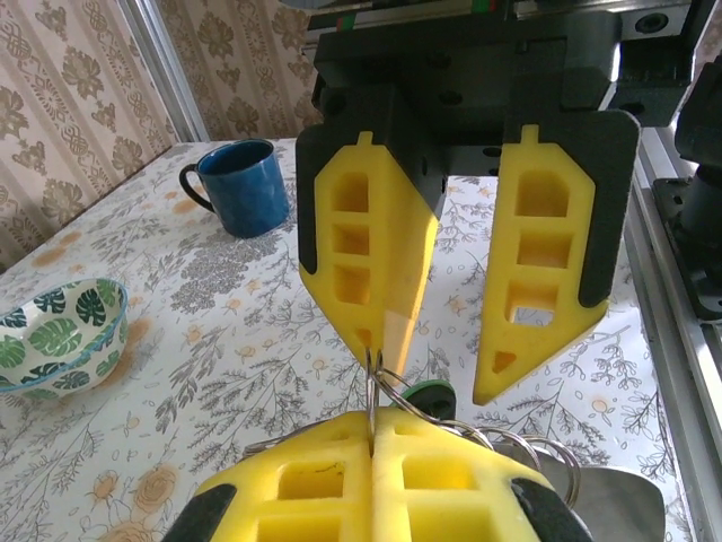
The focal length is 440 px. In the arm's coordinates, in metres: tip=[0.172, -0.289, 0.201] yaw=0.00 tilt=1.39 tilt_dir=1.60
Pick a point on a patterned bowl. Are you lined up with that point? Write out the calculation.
Patterned bowl: pixel (63, 339)
Where the gripper would land if lowered straight down: below the image
Offset right in the image ≈ -0.312 m
Offset up in the image ≈ 0.231 m
Image right, in the arm's axes = (cos(yaw), sin(yaw)) = (cos(0.00), sin(0.00)) = (1.000, 0.000)
Image up, in the arm's axes = (-sin(yaw), cos(yaw)) = (0.000, 1.000)
Move = offset right · image right + offset up · image up = -0.312 · (1.000, 0.000) + 0.231 · (0.000, 1.000) = (-0.312, 0.231) m
Goal = tip + move = (0.172, -0.289) + (-0.312, 0.231) = (-0.140, -0.058) m
Distance to move = √((-0.312)² + 0.231²) = 0.388 m
Lined up (within 0.02 m)? 0.388 ≥ 0.02, so no
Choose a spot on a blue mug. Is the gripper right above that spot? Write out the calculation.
Blue mug: pixel (241, 180)
Where the gripper would land if lowered straight down: below the image
Offset right in the image ≈ -0.149 m
Offset up in the image ≈ 0.375 m
Image right, in the arm's axes = (cos(yaw), sin(yaw)) = (cos(0.00), sin(0.00)) = (1.000, 0.000)
Image up, in the arm's axes = (-sin(yaw), cos(yaw)) = (0.000, 1.000)
Move = offset right · image right + offset up · image up = -0.149 · (1.000, 0.000) + 0.375 · (0.000, 1.000) = (-0.149, 0.375) m
Goal = tip + move = (0.172, -0.289) + (-0.149, 0.375) = (0.023, 0.086) m
Distance to move = √((-0.149)² + 0.375²) = 0.404 m
Lined up (within 0.02 m)? 0.404 ≥ 0.02, so no
